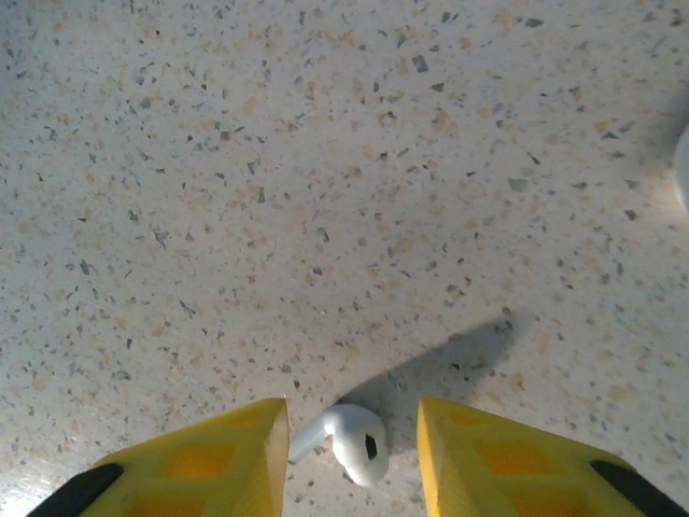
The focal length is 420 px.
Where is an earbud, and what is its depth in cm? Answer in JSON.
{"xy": [355, 428], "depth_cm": 11.1}
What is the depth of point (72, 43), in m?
0.13
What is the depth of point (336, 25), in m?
0.11
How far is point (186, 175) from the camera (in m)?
0.13
